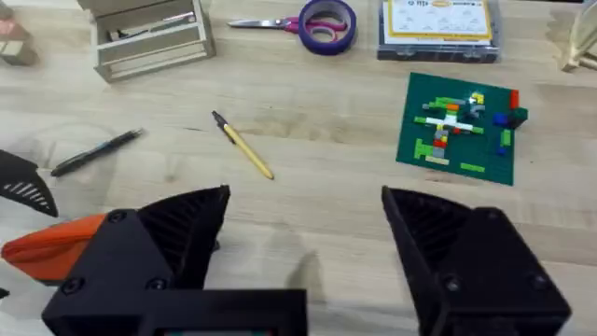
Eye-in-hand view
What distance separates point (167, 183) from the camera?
Roughly 50.1 centimeters.

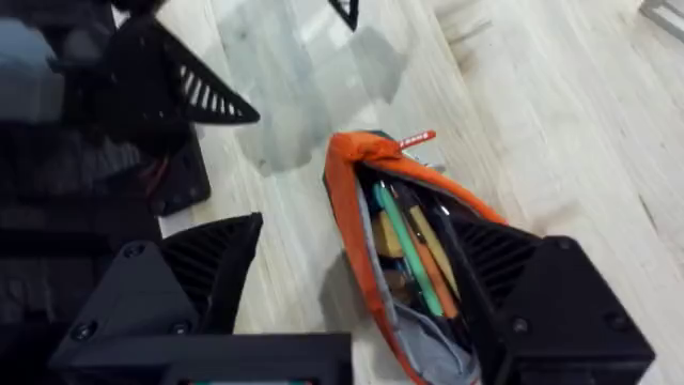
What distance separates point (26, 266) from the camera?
Roughly 163.8 centimeters.

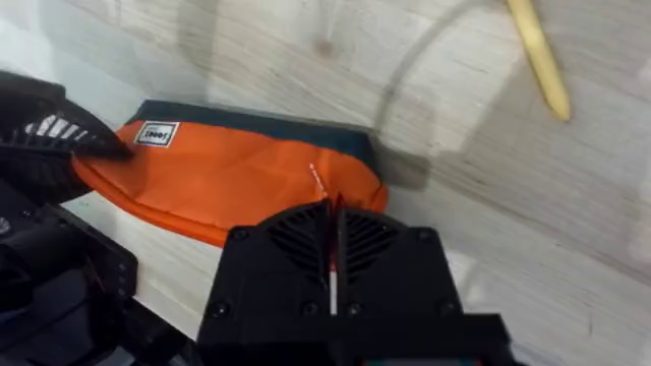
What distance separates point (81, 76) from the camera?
Roughly 35.6 centimeters.

